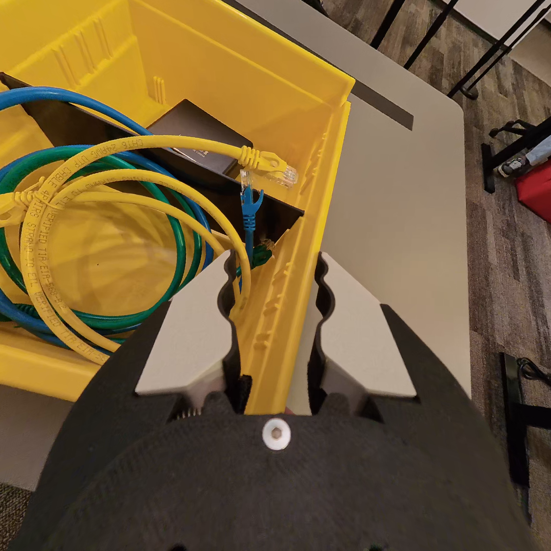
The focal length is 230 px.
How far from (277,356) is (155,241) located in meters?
0.154

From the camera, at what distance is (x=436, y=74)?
2.244 m

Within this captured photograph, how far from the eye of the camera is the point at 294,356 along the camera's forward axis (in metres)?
0.112

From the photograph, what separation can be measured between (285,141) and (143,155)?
0.495 feet

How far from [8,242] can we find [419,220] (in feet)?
1.364

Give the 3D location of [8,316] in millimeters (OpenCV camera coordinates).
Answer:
(-146, 22, 126)

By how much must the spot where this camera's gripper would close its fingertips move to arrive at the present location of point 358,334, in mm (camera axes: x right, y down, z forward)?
(28, 35, -74)

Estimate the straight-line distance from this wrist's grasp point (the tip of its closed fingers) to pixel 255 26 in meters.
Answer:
0.188

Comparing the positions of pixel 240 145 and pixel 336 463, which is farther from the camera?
pixel 240 145

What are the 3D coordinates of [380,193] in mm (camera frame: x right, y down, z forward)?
(147, -114, 323)

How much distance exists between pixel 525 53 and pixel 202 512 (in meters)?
5.561

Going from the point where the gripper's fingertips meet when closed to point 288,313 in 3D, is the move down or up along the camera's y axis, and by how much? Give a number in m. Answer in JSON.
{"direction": "down", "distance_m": 0.035}

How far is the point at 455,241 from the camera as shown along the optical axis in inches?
13.16

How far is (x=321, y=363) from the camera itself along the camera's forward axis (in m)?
0.071

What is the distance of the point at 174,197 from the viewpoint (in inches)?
7.18

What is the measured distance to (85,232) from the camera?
0.187 metres

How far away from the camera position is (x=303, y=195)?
7.34 inches

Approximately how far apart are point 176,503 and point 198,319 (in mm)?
50

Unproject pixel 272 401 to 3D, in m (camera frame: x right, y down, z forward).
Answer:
(-0.001, 0.057, 0.105)

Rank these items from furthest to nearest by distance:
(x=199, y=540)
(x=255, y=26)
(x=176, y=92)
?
(x=176, y=92), (x=255, y=26), (x=199, y=540)

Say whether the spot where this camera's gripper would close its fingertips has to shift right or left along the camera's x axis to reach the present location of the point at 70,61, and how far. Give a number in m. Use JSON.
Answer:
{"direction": "left", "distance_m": 0.146}

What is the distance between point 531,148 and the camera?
2.049 m

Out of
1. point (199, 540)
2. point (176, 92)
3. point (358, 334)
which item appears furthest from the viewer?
point (176, 92)

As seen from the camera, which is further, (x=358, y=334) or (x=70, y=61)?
(x=70, y=61)

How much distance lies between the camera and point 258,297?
166 mm

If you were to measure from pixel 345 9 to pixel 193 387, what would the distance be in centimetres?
328.0

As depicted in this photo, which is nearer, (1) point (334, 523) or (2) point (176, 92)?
(1) point (334, 523)
